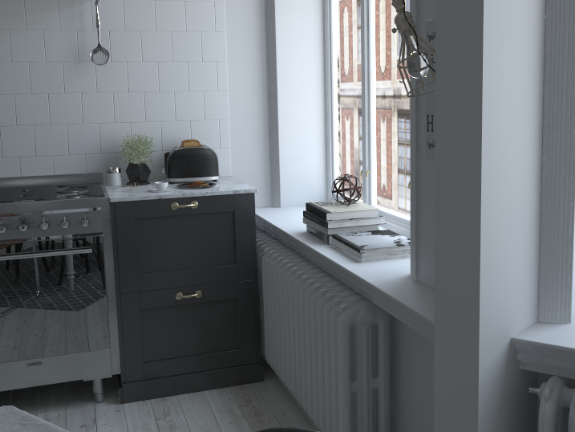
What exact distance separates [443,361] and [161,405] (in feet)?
6.79

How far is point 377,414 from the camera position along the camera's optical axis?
2.85m

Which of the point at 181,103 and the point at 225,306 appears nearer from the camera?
the point at 225,306

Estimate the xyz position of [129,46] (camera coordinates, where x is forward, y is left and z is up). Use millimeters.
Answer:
(3955, 869, 936)

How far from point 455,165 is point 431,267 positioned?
2.46 feet

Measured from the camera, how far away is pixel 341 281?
9.81 feet

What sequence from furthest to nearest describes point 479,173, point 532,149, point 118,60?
1. point 118,60
2. point 532,149
3. point 479,173

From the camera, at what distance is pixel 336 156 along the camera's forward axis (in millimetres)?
4245

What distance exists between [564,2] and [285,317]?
197 cm

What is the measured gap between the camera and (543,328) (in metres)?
1.99

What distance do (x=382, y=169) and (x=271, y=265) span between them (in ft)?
2.45

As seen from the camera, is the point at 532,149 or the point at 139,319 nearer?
the point at 532,149

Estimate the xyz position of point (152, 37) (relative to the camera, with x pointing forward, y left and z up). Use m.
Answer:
(3.98, 0.75, 0.99)

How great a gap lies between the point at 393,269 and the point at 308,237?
0.73 m

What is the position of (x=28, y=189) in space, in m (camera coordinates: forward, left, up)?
(3.79, 1.35, 0.14)

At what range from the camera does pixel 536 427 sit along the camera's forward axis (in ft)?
6.96

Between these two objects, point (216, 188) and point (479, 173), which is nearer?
point (479, 173)

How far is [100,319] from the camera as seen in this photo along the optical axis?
353 centimetres

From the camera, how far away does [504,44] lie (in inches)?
68.8

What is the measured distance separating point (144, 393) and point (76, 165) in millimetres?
1296

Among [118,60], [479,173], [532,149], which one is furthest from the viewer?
[118,60]

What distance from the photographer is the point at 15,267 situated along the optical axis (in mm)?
3379

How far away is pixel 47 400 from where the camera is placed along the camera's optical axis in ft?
12.1
